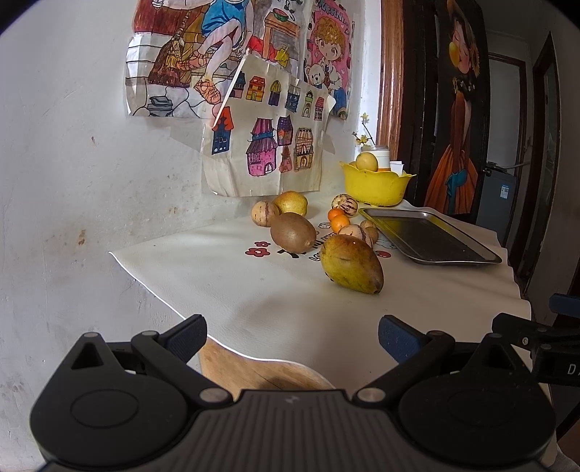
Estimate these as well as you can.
If the camera swivels sideways, in which direction, left or right, does the metal tray located at (426,238) get centred before it is lost?
(A) right
(B) left
-> A
Because of the yellow bowl located at (379,189), which side of the frame is the risky lane, right or left?
(A) right
(B) left
-> A
